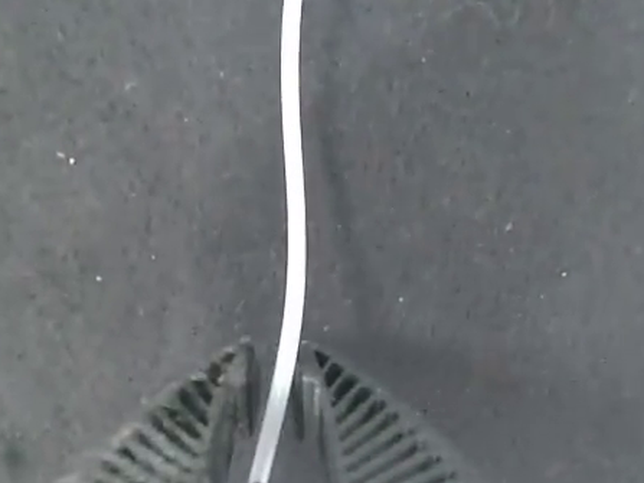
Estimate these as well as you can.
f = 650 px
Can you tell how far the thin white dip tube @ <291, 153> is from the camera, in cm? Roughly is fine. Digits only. 14
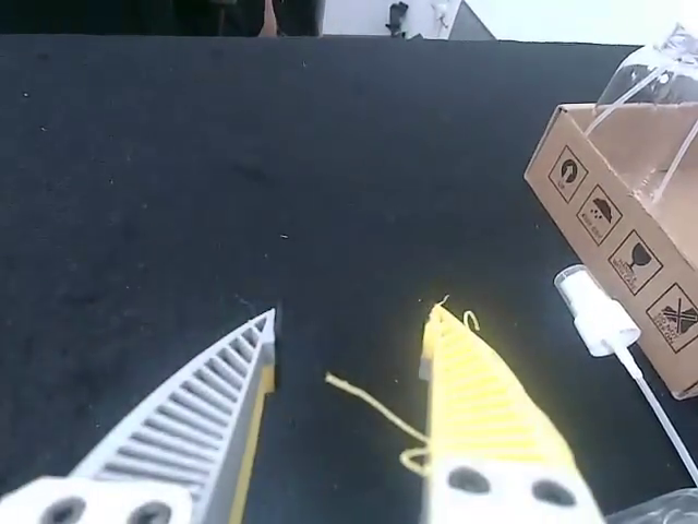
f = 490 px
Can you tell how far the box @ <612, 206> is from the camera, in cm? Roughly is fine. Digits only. 26
